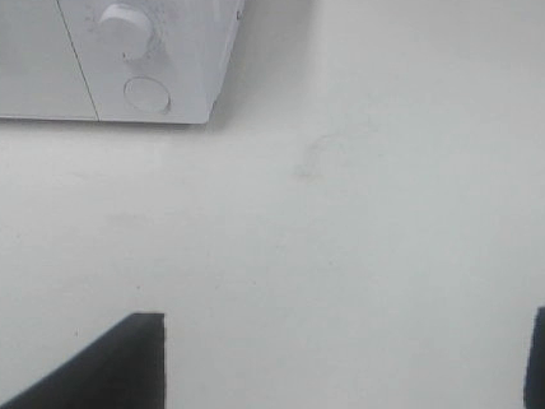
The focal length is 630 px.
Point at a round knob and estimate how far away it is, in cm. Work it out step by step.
Position in the image: (125, 27)
Edges: (112, 46), (143, 12)
Size in the image = √((143 − 112)² + (46 − 12)²) = 46 px
Real size ≈ 3.3 cm
Depth = focal length × real size / size in the image = 630 × 3.3 / 46 = 45.2 cm
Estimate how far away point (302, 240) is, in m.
0.47
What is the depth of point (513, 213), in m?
0.49
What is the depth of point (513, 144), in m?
0.55
